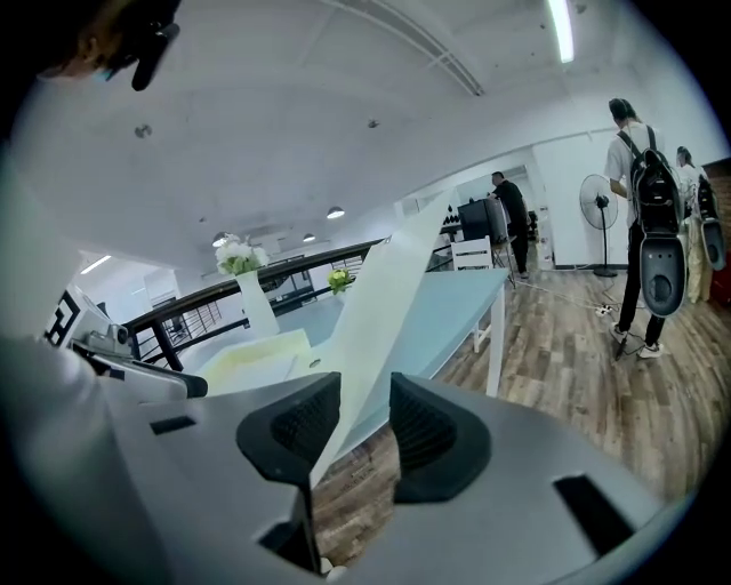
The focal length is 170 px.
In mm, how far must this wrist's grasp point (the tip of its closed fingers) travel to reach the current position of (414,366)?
188

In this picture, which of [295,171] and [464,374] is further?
[295,171]

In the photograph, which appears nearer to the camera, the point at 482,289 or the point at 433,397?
the point at 433,397

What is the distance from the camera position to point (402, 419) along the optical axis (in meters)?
0.086

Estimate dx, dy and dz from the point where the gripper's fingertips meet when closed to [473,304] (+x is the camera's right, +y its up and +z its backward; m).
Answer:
(0.287, 0.011, -0.297)

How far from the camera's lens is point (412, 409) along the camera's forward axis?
0.078m

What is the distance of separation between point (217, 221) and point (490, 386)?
5.573 metres

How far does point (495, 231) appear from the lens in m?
1.553

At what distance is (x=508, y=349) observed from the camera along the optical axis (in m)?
1.088

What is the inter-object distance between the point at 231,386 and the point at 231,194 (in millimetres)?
4416

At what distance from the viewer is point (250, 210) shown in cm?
375.0

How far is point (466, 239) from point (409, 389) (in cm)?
216.2

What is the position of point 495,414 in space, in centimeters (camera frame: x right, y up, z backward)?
(5.0, -4.9, -4.8)

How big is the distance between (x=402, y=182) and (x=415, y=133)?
1126mm

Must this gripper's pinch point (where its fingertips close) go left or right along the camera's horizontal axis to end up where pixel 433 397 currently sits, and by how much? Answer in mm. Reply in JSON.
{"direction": "right", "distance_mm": 39}

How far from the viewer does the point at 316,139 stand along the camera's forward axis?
105.68 inches

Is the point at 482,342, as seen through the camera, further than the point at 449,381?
Yes

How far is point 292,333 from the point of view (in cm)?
39.3

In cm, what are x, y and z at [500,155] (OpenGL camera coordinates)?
(229.6, 224.9, -203.1)

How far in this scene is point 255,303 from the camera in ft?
1.716

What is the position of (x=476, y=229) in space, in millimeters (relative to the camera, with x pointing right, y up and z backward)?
(1228, 654, -1656)

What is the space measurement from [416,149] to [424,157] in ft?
0.883

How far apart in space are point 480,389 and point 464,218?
173.8 centimetres

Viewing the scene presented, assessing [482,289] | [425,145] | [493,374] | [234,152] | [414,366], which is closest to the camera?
[414,366]

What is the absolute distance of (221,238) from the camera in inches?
122.41

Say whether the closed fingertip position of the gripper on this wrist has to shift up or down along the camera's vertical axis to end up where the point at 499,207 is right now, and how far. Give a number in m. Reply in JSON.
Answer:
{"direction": "up", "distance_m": 0.975}

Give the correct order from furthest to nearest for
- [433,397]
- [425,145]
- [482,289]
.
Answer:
[425,145]
[482,289]
[433,397]
